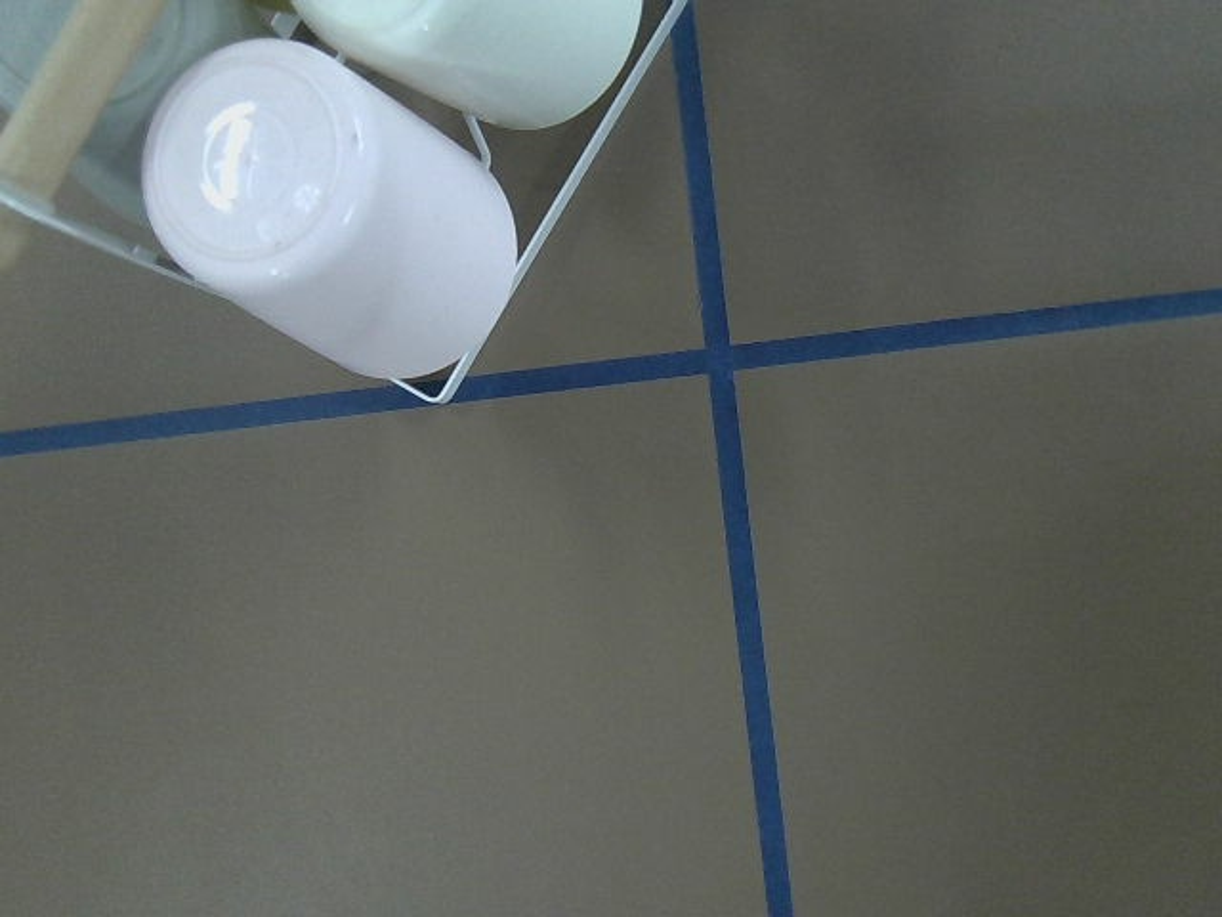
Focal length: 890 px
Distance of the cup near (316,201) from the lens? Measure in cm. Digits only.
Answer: 19.9
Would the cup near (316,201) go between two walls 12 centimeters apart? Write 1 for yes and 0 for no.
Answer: 1
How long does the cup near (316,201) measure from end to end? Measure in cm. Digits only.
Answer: 9.8
